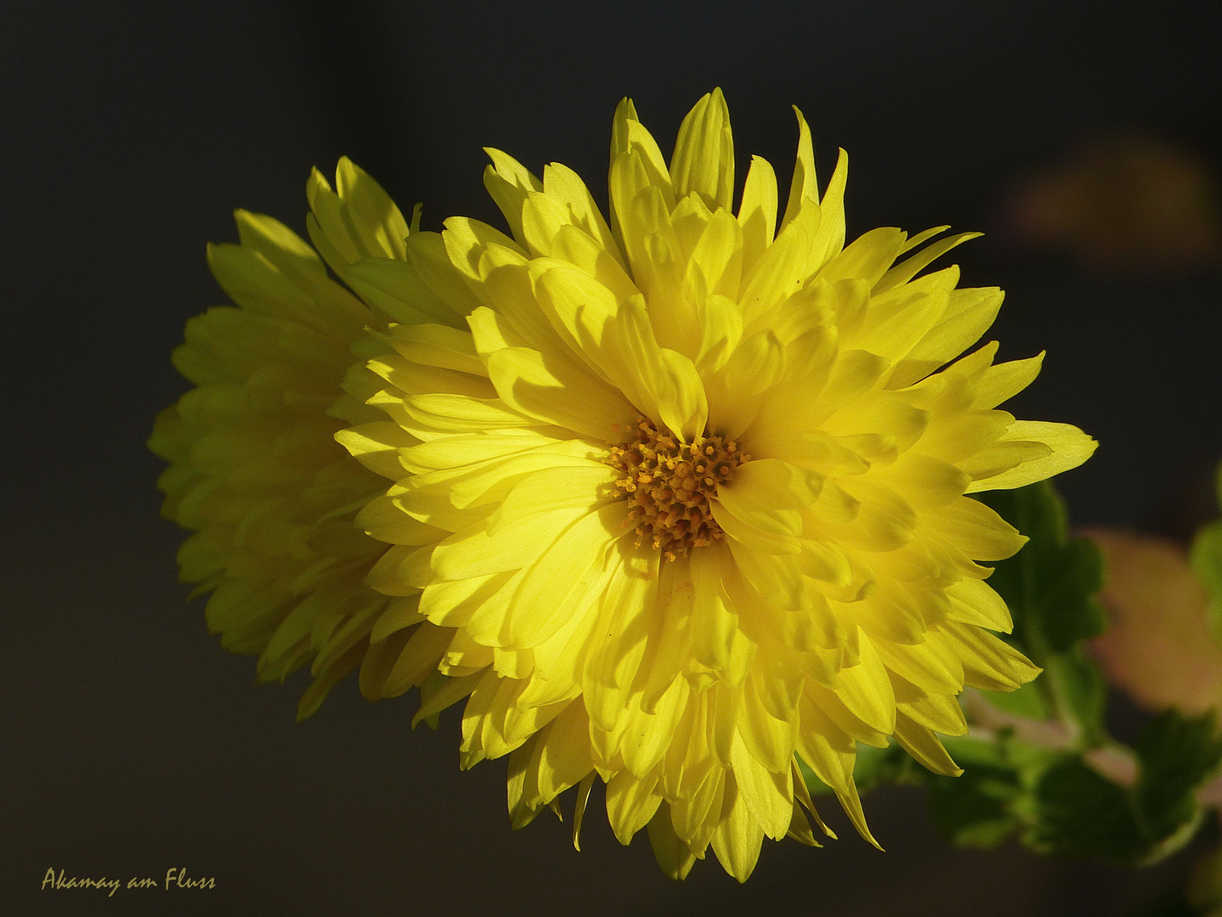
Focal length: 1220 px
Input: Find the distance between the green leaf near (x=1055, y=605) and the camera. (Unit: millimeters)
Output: Around 116mm
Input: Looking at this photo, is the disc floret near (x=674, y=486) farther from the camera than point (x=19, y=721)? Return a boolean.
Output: False
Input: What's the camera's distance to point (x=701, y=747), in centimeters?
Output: Around 8.7cm
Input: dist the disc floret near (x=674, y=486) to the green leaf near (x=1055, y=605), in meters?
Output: Around 0.046m
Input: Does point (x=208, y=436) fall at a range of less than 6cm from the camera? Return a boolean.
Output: False
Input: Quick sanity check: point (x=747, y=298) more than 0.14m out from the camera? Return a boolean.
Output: False
